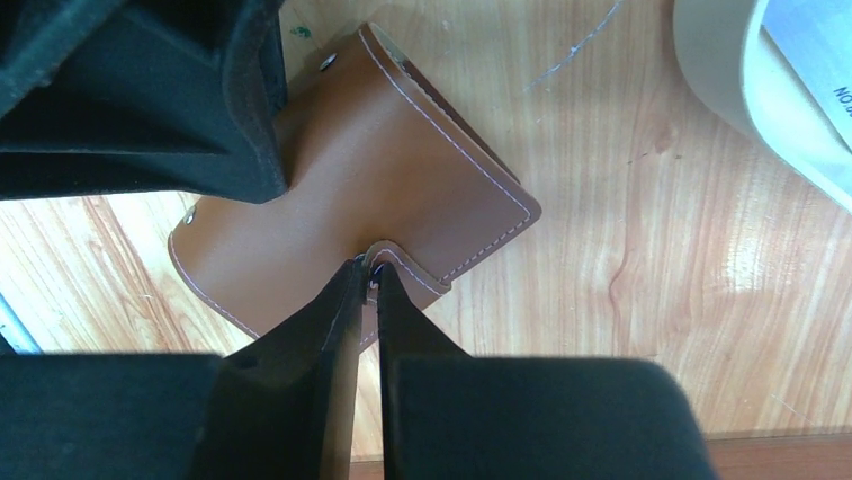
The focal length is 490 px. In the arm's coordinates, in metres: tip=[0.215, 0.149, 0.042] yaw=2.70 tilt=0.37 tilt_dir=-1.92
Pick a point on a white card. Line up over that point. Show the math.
White card: at (817, 11)
Where the gripper would land: (374, 223)
Offset right in the picture: about 0.113 m
Offset up in the picture: about 0.073 m
Picture right, in the arm's axes = (cos(yaw), sin(yaw)) = (cos(2.70), sin(2.70)) = (-0.904, 0.427)
Picture up, in the arm's axes = (-sin(yaw), cos(yaw)) = (-0.427, -0.904)
Move = offset right * picture right + offset up * picture up = 0.113 * (-0.904, 0.427) + 0.073 * (-0.427, -0.904) = (-0.133, -0.018) m
New position = tip + move = (0.215, 0.149) + (-0.133, -0.018) = (0.082, 0.131) m
Distance to move = sqrt((-0.133)^2 + (-0.018)^2) = 0.134 m
Already lined up (within 0.02 m)? 0.134 >= 0.02, so no
